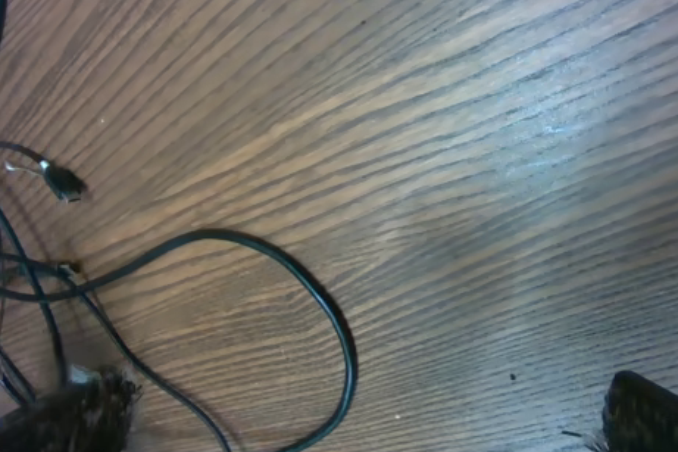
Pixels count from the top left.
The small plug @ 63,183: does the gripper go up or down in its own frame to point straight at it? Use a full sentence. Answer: In the gripper frame, pointing straight at the small plug @ 63,183 requires the gripper to move down.
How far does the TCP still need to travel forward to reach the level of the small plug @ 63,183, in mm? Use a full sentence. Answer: In the pointing direction, the distance still to close between the jaws and the small plug @ 63,183 is 187 mm.
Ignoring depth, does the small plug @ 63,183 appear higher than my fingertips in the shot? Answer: Yes.
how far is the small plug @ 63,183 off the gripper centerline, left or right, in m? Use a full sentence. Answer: Measured sideways from the fingers, the position of the small plug @ 63,183 is 0.183 m left.
